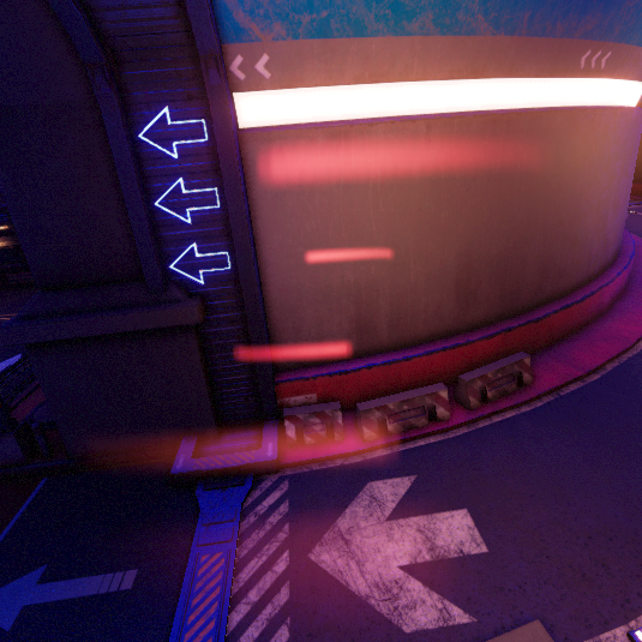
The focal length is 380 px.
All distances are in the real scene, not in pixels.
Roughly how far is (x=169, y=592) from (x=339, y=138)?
986cm

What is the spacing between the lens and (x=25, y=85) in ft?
23.8

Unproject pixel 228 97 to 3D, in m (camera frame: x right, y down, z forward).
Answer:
(-1.88, -4.57, 7.57)

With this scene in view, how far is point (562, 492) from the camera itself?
8.27 meters

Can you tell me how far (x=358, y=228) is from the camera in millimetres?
9910

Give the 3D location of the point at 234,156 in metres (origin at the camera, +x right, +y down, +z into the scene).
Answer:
(-1.83, -3.51, 7.95)

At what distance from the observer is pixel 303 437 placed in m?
10.2

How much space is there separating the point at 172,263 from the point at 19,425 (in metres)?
6.37

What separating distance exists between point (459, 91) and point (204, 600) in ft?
40.8

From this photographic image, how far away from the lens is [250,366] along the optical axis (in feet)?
33.5

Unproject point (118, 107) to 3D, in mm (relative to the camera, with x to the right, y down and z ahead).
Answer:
(-4027, -4261, 7405)

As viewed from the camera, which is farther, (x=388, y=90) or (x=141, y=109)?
(x=388, y=90)

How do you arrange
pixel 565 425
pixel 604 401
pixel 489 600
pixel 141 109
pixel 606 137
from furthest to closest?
pixel 606 137
pixel 604 401
pixel 565 425
pixel 141 109
pixel 489 600

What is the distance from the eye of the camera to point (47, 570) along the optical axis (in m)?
7.85

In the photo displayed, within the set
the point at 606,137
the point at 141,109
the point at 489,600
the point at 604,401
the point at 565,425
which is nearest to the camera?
the point at 489,600

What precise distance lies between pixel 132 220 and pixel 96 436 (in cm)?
575

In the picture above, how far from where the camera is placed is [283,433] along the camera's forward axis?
10.6 m

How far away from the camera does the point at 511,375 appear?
11207 millimetres

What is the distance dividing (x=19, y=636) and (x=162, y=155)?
903 cm

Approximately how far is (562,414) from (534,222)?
19.1ft

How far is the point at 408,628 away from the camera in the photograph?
6.36 m

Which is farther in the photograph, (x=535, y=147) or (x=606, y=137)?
(x=606, y=137)
